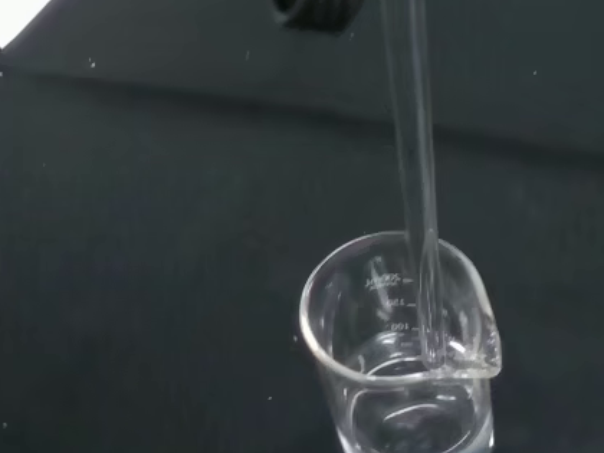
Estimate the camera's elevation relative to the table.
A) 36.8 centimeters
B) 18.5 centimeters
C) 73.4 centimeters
A
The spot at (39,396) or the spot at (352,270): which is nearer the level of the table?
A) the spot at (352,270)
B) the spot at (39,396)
B
